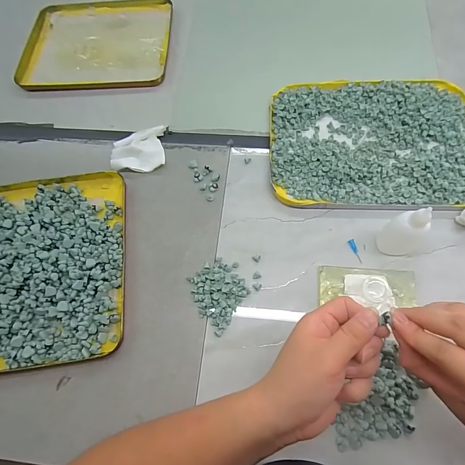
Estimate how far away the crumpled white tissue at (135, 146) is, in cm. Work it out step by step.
Edge pixels: (110, 156), (165, 156)
Physical size ~ 7.8 cm
Apparent size = 165 - 110 = 55 px
Focal length ~ 320 px
Depth = focal length * physical size / apparent size = 320 * 7.8 / 55 = 45.4 cm
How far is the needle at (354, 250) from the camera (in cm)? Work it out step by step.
Edge pixels: (351, 238), (360, 262)
Physical size ~ 3.1 cm
Apparent size = sqrt((360 - 351)**2 + (262 - 238)**2) = 26 px
Depth = focal length * physical size / apparent size = 320 * 3.1 / 26 = 38.2 cm
